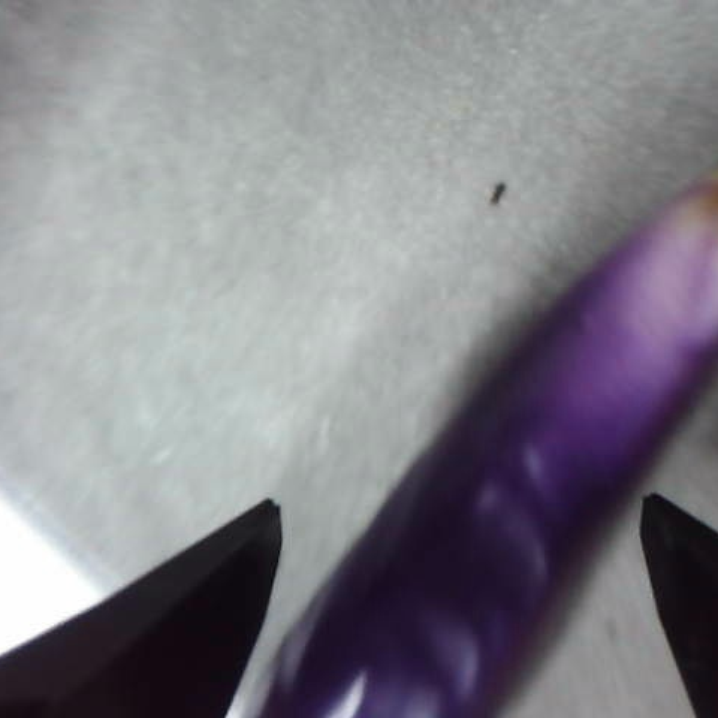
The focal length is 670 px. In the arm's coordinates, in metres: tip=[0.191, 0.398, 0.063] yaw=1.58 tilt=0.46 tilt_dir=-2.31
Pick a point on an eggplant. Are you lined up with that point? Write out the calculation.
Eggplant: pixel (569, 449)
Spot straight below the gripper: (474, 511)
Gap right in the image: about 0.015 m
Gap up in the image: about 0.011 m
Image right, in the arm's axes = (cos(yaw), sin(yaw)) = (cos(1.58), sin(1.58)) = (-0.009, 1.000)
Image up, in the arm's axes = (-sin(yaw), cos(yaw)) = (-1.000, -0.009)
Move = gap right * image right + gap up * image up = 0.015 * (-0.009, 1.000) + 0.011 * (-1.000, -0.009) = (-0.011, 0.015) m
Target = tip + move = (0.191, 0.398) + (-0.011, 0.015) = (0.180, 0.413) m
Distance to move = sqrt((-0.011)^2 + 0.015^2) = 0.019 m
Lined up (within 0.02 m)? 0.019 < 0.02, so yes
